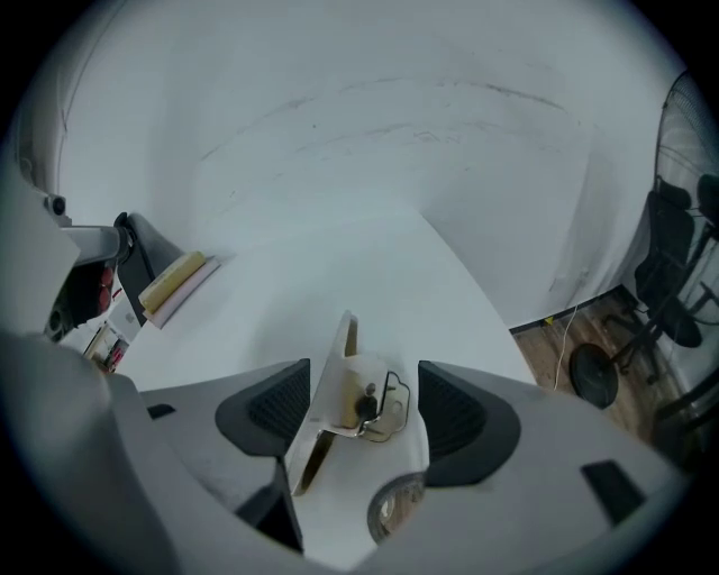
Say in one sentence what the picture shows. A fisheye view shows a gripper over a white table in a white-walled room, with a small object that has a bent metal wire between its jaws.
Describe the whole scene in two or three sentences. A gripper with dark pads reaches over a white tabletop, with a small pale object with a bent metal wire between its jaws. Yellow and pale items lie near the left edge of the table, and a scuffed white wall rises behind it. On the right, a black office chair and a fan stand on a wooden floor.
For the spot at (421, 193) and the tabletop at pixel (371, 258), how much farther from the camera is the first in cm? 7.5
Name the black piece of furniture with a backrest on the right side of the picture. It is an office chair.
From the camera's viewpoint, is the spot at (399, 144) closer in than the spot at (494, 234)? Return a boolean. True
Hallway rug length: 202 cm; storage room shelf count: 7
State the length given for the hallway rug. 202 cm
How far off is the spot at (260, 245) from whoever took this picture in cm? 47.0
